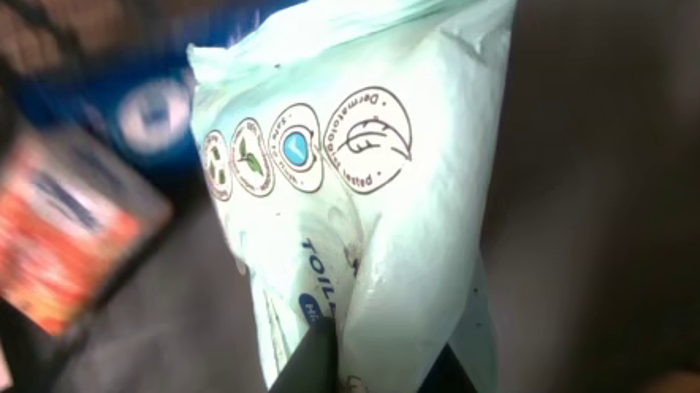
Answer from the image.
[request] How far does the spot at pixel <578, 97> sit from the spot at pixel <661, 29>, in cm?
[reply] Somewhere around 5.7 centimeters.
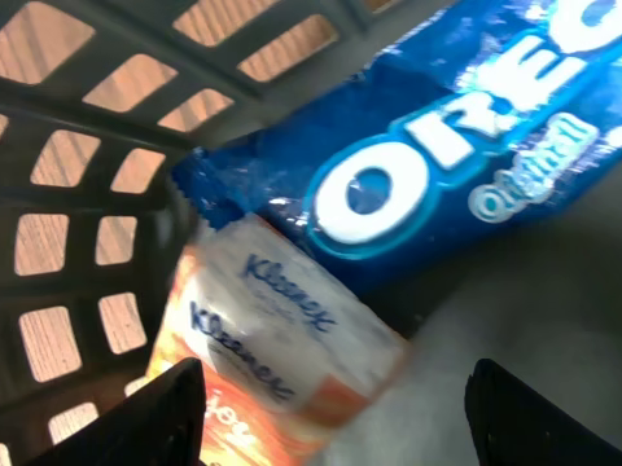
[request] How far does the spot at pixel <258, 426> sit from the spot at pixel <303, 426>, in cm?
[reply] Somewhere around 1.6 centimeters.
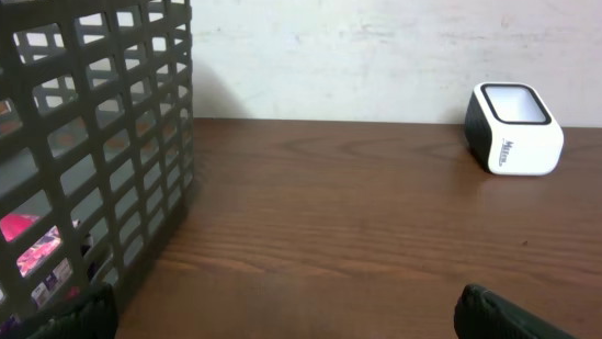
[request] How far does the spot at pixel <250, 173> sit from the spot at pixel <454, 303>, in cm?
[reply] Somewhere around 27.5 centimeters.
